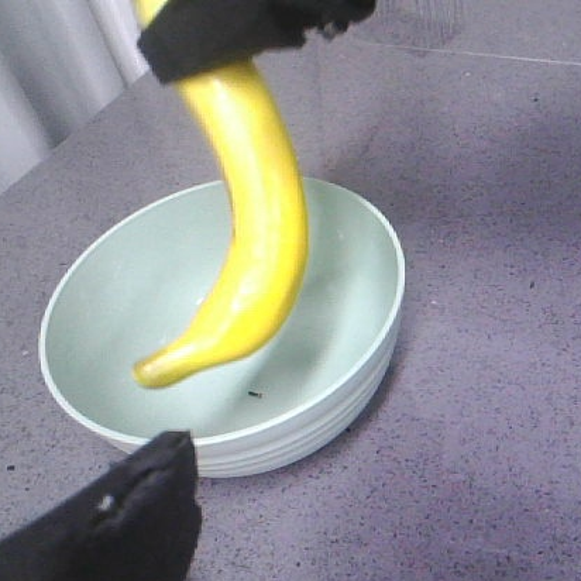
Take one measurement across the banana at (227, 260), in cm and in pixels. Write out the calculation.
Actual span ≈ 12.0 cm
Edges: (212, 365), (256, 69)
Span in pixels = √((256 - 212)² + (365 - 69)²) = 299 px
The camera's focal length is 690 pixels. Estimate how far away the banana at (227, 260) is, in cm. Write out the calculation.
Distance = focal length · actual span / span in pixels = 690 · 12.0 / 299 = 27.7 cm
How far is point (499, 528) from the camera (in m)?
0.366
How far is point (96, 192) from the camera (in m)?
0.603
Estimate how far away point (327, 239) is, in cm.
43.3
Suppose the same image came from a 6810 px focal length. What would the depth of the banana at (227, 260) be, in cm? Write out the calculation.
Distance = focal length · actual span / span in pixels = 6810 · 12.0 / 299 = 273.3 cm
